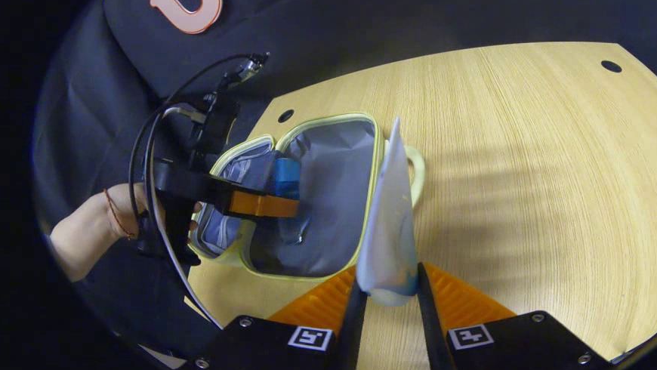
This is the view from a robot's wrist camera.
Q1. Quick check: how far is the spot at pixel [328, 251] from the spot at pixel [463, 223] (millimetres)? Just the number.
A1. 201

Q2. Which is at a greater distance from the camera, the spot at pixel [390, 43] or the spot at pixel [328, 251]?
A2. spot at pixel [390, 43]

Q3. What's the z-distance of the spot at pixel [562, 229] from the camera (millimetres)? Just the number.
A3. 187

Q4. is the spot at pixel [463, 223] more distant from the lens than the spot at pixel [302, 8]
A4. No.

